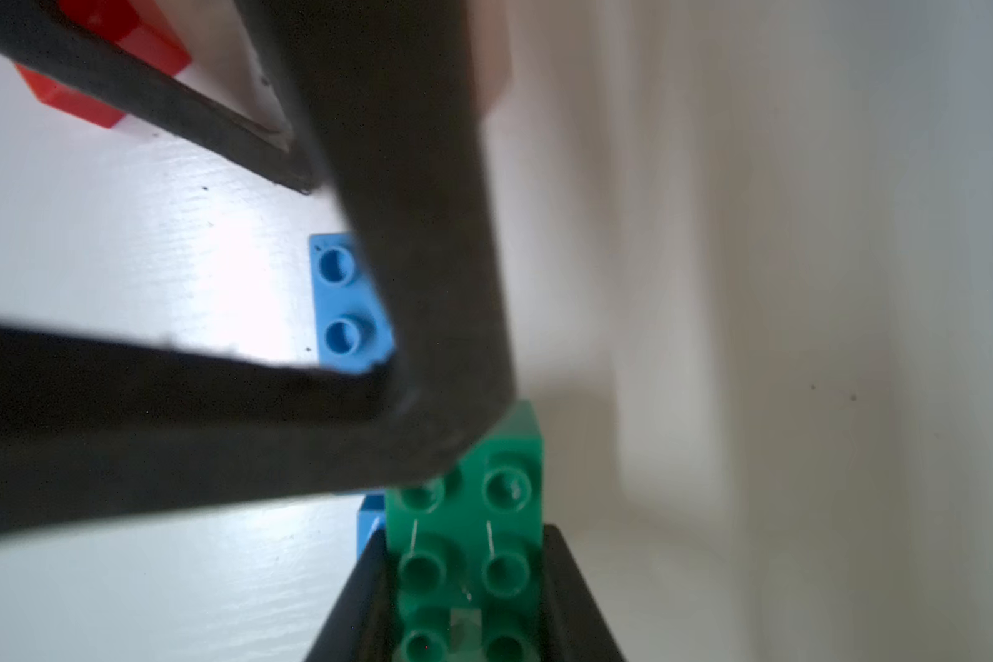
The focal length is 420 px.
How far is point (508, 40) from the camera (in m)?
0.12
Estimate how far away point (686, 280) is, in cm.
12.3
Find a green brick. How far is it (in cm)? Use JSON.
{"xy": [463, 524], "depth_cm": 8.0}
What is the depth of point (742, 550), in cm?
13.3
